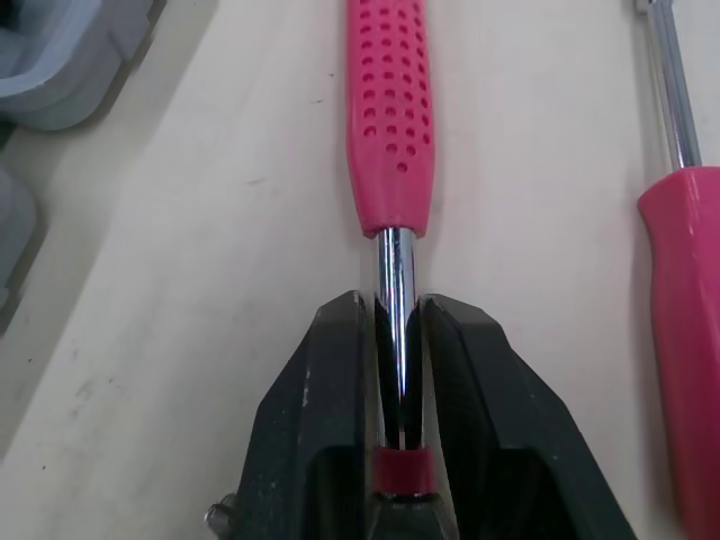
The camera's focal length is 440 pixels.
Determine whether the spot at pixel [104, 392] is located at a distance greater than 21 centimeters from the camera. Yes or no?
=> No
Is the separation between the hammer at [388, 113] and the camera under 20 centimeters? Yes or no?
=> Yes
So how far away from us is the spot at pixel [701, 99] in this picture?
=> 11.4 centimeters
